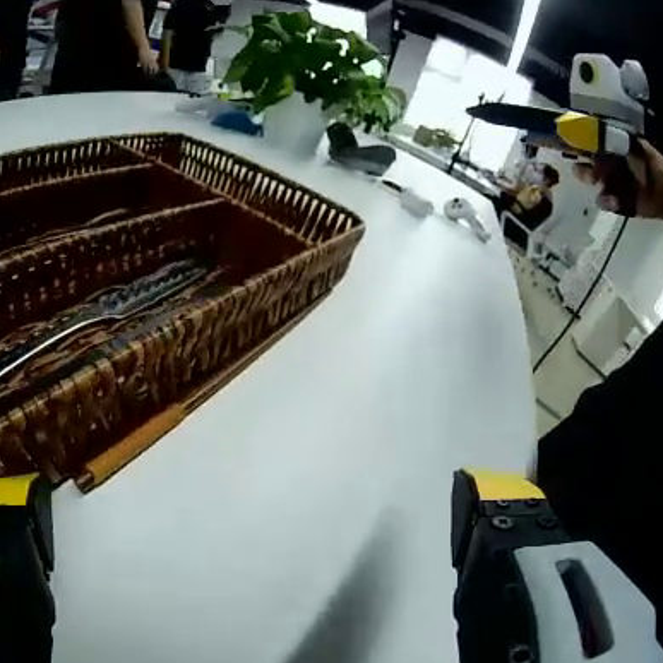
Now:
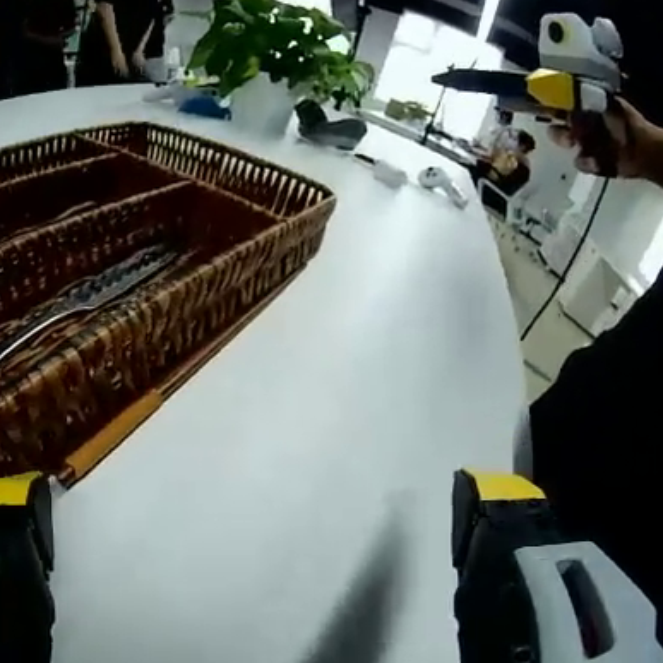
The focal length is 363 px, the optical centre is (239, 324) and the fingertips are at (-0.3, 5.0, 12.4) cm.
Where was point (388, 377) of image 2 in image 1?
[404, 404]
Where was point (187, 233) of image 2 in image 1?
[217, 251]
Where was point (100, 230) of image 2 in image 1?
[132, 240]
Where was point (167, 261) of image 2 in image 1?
[196, 276]
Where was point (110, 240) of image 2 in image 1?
[141, 251]
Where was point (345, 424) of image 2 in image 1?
[359, 448]
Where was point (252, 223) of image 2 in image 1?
[284, 247]
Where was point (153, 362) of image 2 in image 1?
[180, 377]
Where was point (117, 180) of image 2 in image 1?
[150, 190]
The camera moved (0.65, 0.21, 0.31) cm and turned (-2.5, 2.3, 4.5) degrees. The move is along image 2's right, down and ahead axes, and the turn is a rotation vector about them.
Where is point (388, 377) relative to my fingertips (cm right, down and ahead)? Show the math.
In image 1: (404, 404)
Lens distortion: too large to triangulate
Depth ≈ 21.3 cm
Right of the camera ≈ 9.3 cm
Down from the camera ≈ 3.3 cm
From the fingertips = (right, down, depth) − fingertips = (9.3, 3.3, 21.3) − (-0.3, 5.0, 12.4) = (9.6, -1.7, 8.9) cm
Would the fingertips close on that exact spot? no
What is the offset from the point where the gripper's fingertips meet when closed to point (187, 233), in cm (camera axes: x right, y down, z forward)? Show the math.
In image 1: (217, 251)
Lens distortion: small
Without the rotation = (217, 251) rotated by (2.5, -2.3, -4.5) degrees = (196, 237)
Shift in x = 196 − 187 = 9 px, too small to triangulate
Depth ≈ 26.3 cm
Right of the camera ≈ -3.9 cm
Down from the camera ≈ -6.8 cm
From the fingertips = (right, down, depth) − fingertips = (-3.9, -6.8, 26.3) − (-0.3, 5.0, 12.4) = (-3.6, -11.8, 13.9) cm
Would the fingertips close on that exact spot? no
